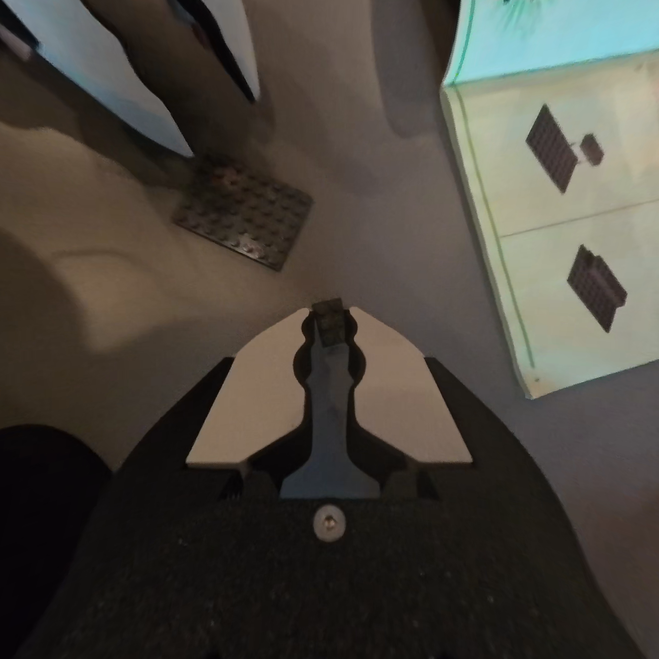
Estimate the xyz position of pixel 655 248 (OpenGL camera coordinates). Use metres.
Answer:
(0.213, 0.053, -0.180)

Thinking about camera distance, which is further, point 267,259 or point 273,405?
point 267,259

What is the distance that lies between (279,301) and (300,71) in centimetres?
14.1

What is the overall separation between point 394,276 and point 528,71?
0.160 meters

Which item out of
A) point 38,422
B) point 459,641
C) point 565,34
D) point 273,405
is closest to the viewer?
point 459,641

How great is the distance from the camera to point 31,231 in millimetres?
148

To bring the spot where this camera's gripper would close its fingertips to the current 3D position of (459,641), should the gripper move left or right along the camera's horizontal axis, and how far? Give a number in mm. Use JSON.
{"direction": "right", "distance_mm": 18}

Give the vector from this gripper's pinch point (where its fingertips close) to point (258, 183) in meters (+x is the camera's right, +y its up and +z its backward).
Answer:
(-0.042, 0.076, -0.017)

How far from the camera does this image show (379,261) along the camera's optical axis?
0.166 metres

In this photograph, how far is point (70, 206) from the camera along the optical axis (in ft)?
0.496

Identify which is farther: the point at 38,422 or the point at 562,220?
the point at 562,220

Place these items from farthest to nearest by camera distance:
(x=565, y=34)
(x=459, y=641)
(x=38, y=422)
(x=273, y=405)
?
(x=565, y=34) > (x=38, y=422) > (x=273, y=405) > (x=459, y=641)

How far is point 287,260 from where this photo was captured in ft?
0.528

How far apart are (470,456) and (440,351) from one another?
0.355 feet

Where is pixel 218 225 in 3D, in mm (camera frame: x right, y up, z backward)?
(-63, 59, -157)

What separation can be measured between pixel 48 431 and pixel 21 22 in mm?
167

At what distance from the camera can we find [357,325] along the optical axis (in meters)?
0.113

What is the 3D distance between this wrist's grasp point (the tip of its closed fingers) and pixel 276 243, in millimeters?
52

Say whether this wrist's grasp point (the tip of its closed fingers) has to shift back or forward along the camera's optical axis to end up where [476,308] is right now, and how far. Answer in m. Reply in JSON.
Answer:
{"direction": "forward", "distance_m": 0.025}

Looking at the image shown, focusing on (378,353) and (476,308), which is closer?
(378,353)

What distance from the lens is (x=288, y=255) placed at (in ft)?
0.528

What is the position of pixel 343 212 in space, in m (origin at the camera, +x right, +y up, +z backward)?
(0.008, 0.070, -0.166)

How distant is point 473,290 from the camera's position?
17.0 cm

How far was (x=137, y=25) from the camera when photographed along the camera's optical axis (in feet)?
0.527

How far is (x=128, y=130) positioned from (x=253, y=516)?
0.679 feet

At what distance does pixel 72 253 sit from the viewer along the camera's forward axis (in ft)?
0.492

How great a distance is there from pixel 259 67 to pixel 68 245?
5.93 inches
